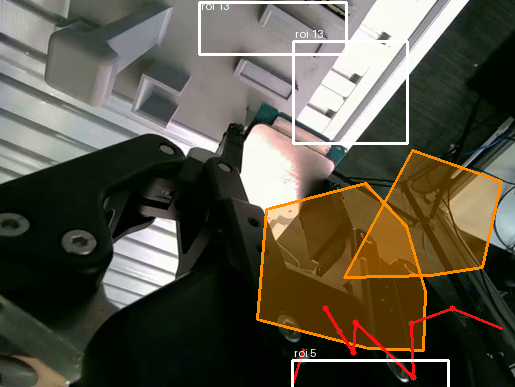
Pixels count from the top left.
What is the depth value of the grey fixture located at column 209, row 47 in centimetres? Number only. 27.8
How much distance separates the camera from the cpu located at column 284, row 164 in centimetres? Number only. 14.3
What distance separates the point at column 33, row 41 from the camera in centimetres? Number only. 28.5
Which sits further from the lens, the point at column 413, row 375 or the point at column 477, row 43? point at column 477, row 43
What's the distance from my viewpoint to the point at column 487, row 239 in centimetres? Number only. 137.3
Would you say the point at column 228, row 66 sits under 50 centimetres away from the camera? Yes.
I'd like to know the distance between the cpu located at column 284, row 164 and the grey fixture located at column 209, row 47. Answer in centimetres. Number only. 18.4
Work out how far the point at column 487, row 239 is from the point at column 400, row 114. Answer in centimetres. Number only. 69.9
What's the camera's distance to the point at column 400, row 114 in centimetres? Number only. 118.4
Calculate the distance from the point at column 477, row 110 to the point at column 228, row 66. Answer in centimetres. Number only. 120.5
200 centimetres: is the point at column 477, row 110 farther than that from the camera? No.
